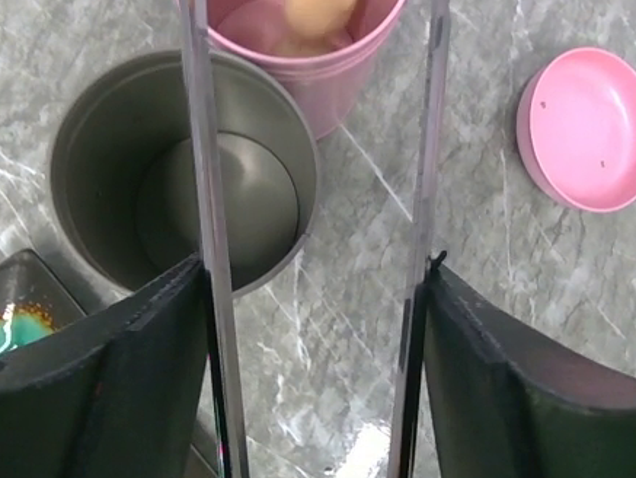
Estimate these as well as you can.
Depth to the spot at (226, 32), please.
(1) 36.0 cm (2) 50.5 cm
1
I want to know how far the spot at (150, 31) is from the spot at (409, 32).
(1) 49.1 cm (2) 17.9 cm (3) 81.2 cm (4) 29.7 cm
2
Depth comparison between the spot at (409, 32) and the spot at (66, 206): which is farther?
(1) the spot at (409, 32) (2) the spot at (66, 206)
1
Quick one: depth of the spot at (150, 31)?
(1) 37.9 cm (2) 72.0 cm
1
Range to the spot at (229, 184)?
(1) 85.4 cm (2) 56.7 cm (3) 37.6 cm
3
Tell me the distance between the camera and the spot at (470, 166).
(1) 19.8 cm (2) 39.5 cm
2
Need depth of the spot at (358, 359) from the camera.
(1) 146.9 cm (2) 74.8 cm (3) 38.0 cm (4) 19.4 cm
3
